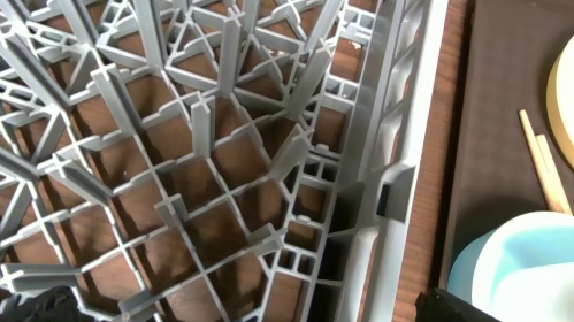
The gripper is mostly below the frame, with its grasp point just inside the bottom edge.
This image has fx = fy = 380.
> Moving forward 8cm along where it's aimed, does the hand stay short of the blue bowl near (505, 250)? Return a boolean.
true
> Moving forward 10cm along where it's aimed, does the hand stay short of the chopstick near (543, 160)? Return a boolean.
true
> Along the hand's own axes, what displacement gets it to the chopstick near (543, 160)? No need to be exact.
right by 24cm, down by 5cm, forward by 20cm
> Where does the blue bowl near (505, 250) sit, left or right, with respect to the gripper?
right
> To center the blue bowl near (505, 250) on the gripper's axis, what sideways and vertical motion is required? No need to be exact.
right by 18cm, down by 8cm
